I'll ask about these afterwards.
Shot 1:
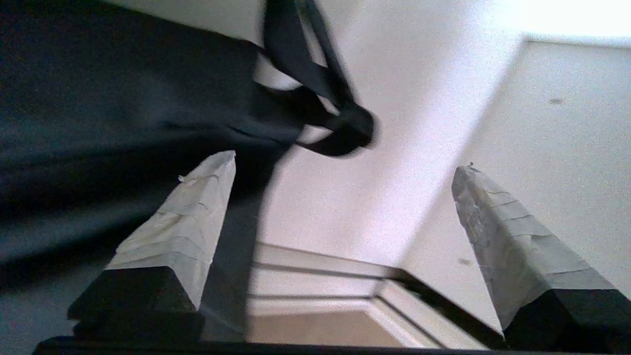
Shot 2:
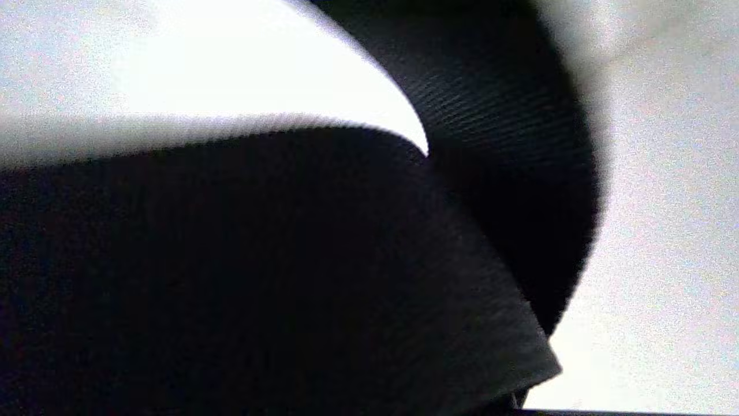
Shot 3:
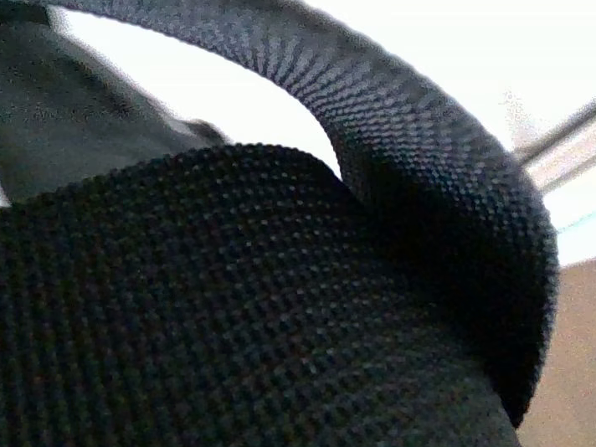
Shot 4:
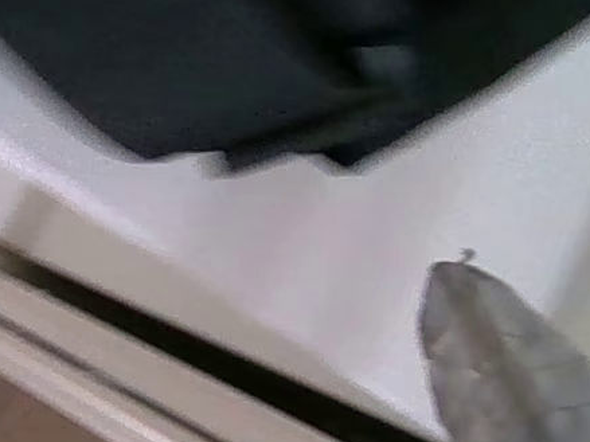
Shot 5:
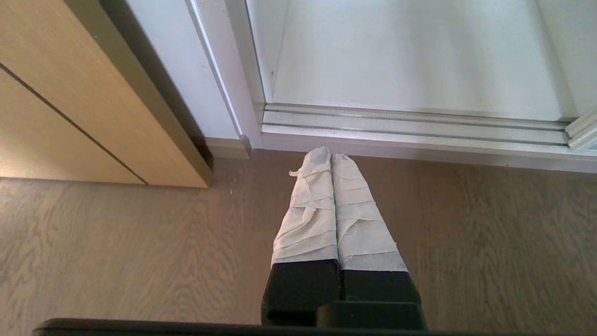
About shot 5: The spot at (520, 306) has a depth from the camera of 24.9 inches.
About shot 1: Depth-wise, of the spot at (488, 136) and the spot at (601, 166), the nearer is the spot at (601, 166).
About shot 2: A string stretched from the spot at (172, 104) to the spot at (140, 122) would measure 1.4 inches.
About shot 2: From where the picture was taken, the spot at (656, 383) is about 16.9 inches away.
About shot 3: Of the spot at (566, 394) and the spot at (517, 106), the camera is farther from the spot at (566, 394).
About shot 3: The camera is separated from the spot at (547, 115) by 25.6 inches.
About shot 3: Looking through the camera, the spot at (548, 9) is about 24.4 inches away.
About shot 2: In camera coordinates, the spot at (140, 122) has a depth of 12.9 inches.
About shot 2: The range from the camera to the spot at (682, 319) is 16.8 inches.
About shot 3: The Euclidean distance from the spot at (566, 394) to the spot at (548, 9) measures 36.2 inches.
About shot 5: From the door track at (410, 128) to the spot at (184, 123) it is 20.8 inches.
